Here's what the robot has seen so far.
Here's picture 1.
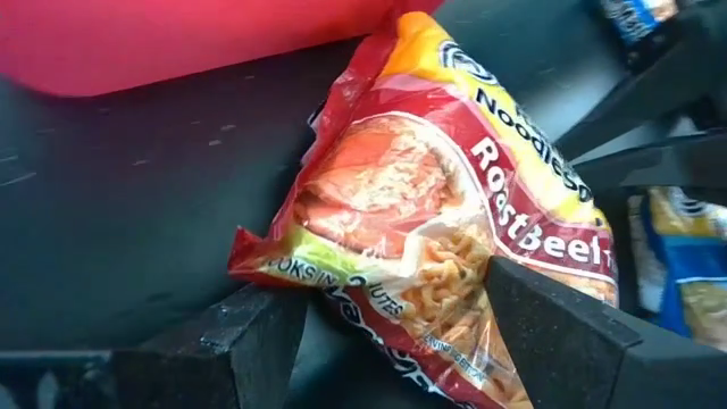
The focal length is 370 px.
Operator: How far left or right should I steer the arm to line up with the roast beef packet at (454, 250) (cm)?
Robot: Right by 1.4 cm.
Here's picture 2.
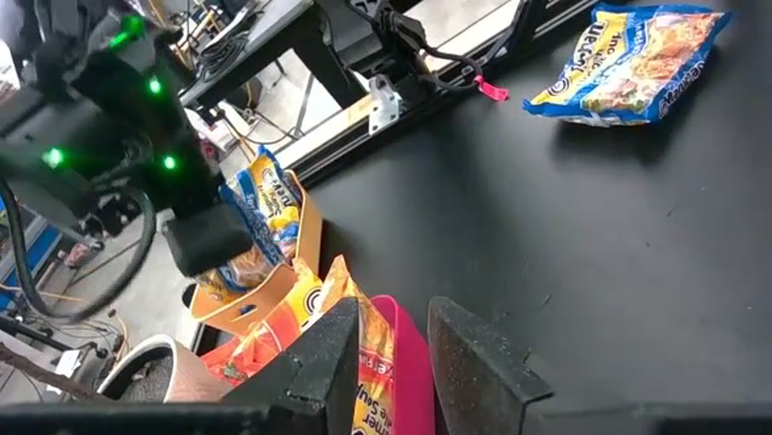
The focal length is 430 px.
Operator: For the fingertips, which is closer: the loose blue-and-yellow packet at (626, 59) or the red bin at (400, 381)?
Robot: The red bin.
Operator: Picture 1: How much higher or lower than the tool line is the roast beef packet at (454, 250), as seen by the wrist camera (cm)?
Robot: Up by 1.1 cm.
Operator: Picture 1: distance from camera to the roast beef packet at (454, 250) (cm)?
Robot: 9.9 cm.
